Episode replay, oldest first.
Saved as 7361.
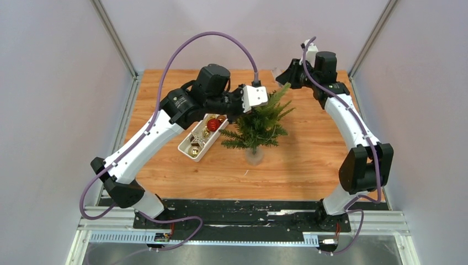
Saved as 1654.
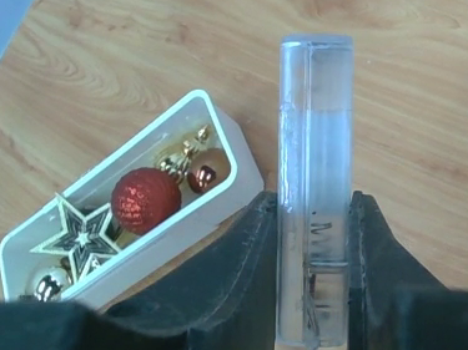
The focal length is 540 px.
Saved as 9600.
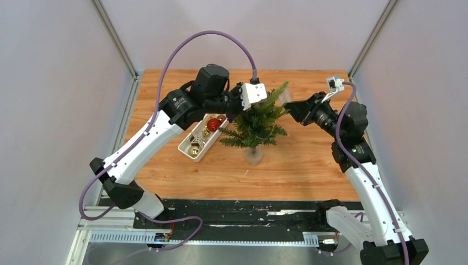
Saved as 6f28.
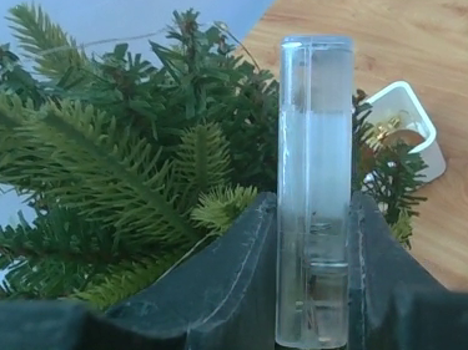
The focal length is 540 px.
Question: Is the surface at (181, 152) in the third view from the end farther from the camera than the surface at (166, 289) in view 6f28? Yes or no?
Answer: yes

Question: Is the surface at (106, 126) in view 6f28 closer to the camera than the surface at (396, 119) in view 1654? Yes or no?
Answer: yes

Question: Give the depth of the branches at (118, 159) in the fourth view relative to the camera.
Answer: 18.5 cm

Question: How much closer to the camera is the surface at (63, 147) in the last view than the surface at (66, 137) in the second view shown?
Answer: 46.4 cm

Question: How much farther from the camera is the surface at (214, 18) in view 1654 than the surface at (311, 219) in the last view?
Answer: 44.6 cm

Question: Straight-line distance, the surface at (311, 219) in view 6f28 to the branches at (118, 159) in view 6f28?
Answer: 8.7 cm

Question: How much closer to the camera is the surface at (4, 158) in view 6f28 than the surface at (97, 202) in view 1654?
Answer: 35.0 cm

